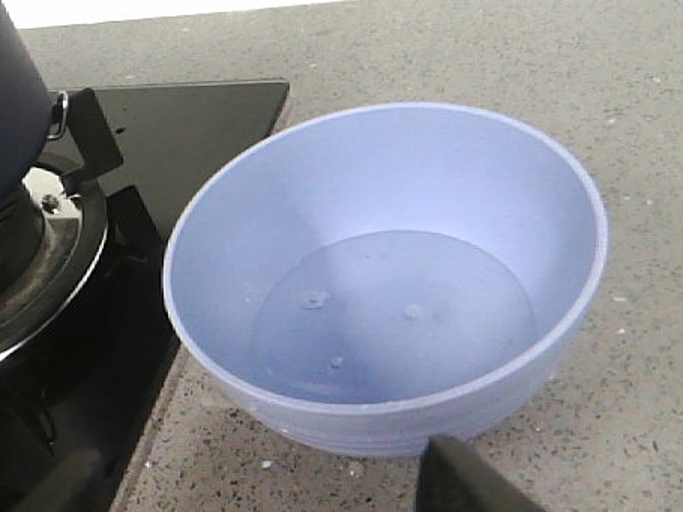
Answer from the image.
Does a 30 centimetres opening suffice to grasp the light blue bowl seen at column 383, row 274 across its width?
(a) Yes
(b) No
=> (a) Yes
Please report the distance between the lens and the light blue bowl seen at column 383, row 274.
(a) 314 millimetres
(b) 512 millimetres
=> (a) 314 millimetres
